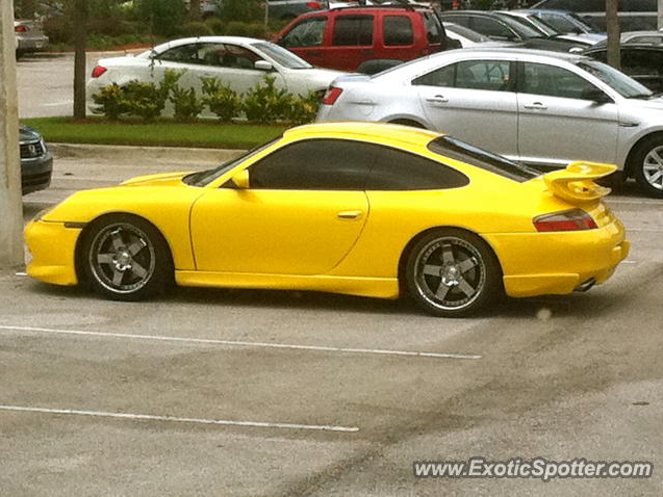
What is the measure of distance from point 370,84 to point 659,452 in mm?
11743

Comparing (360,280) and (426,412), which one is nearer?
(426,412)

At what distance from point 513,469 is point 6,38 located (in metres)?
7.08

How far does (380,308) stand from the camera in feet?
38.9

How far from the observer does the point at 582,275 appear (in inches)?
441

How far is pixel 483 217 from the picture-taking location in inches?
441

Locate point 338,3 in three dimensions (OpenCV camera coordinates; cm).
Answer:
(21, -708, 4862)

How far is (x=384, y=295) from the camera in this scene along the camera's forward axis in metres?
11.5

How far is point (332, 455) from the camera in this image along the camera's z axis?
25.4ft

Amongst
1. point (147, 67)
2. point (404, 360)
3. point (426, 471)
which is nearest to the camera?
point (426, 471)

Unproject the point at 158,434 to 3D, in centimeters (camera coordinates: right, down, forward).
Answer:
(-84, 90, 818)

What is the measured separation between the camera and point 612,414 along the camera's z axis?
336 inches

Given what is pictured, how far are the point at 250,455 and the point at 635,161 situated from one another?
11.5m

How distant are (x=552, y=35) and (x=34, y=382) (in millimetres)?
28672

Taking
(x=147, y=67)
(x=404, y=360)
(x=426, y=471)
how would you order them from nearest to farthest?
1. (x=426, y=471)
2. (x=404, y=360)
3. (x=147, y=67)

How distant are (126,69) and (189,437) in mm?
18940

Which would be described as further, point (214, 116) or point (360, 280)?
point (214, 116)

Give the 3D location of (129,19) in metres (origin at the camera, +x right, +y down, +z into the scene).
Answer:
(-6.43, -7.31, 53.56)

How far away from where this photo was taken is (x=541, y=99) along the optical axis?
60.7ft

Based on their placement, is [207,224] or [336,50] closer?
[207,224]

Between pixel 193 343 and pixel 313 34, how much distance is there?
19.4 m

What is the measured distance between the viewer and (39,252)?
40.1 feet

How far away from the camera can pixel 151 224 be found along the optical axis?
465 inches
